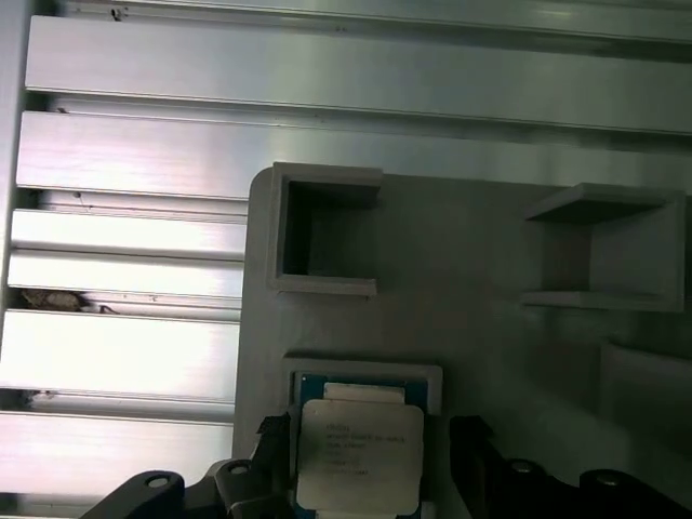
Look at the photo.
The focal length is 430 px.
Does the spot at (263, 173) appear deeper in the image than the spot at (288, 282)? yes
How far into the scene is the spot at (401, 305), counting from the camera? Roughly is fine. about 16 centimeters
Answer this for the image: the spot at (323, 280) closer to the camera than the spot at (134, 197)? yes
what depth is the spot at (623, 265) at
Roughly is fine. about 15 centimeters
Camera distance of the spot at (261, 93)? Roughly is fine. about 17 centimeters
